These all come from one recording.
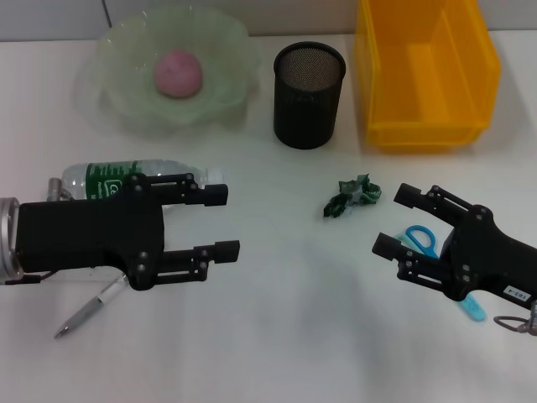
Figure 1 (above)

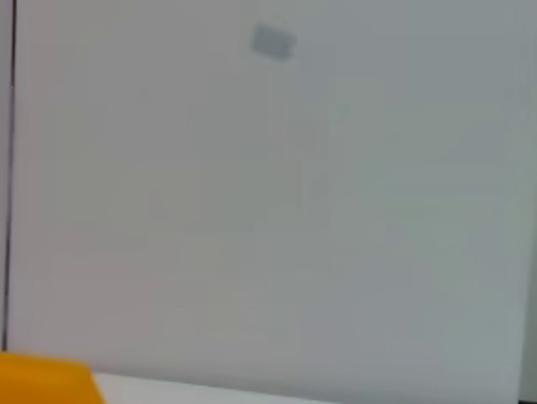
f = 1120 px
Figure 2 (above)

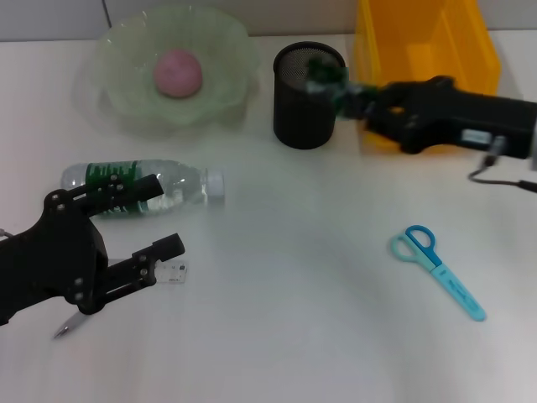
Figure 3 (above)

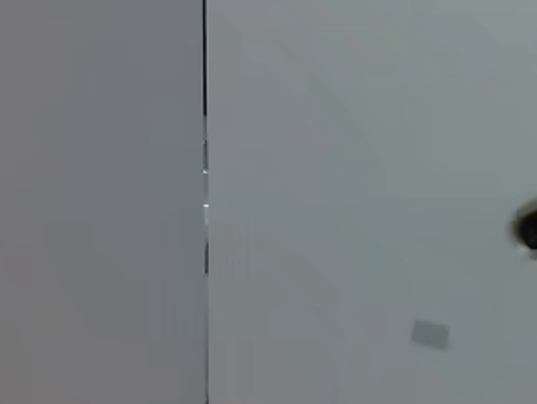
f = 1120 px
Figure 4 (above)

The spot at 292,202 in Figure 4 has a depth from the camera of 95.3 cm.
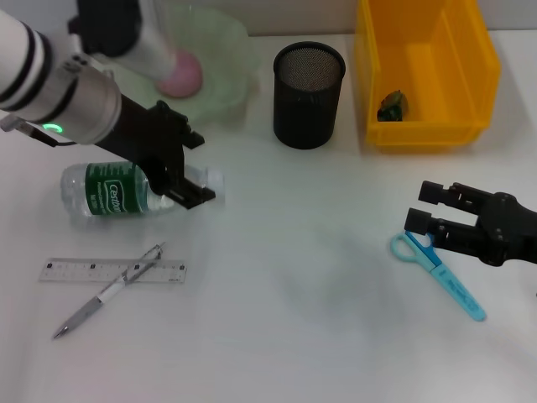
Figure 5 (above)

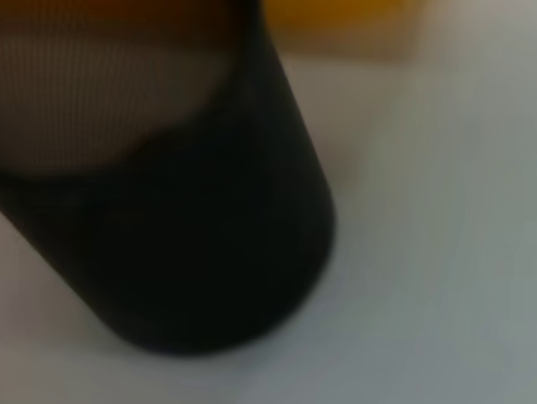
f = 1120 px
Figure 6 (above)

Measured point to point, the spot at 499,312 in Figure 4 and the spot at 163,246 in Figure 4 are 27.5 cm apart.
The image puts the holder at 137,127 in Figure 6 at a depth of 35.6 cm.
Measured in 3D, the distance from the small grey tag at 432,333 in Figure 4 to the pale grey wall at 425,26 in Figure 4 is 25.2 cm.
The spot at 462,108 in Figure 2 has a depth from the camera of 80.2 cm.
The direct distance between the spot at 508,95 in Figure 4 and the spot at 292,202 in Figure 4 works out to 20.3 cm.
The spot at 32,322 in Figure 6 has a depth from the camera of 34.8 cm.
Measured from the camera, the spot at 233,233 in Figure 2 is 85.4 cm away.
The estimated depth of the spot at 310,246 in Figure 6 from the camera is 31.6 cm.
